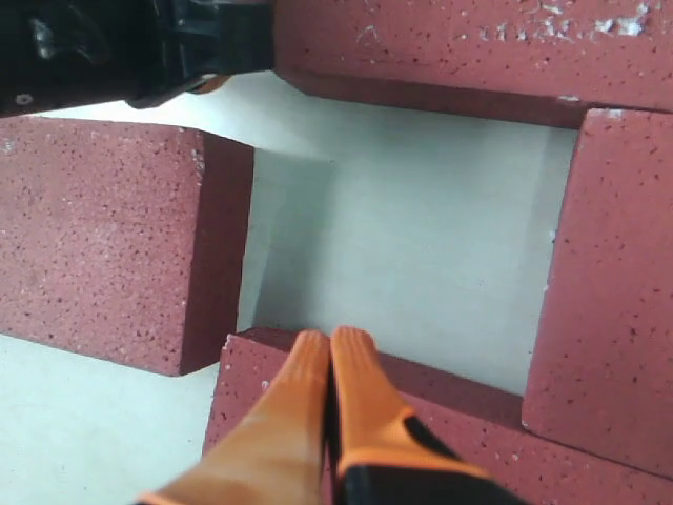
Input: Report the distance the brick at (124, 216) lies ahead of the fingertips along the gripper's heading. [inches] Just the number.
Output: 5.6
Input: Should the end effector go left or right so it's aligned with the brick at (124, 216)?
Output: left
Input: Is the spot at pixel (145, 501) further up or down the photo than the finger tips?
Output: down
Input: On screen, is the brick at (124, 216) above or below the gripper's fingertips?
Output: above
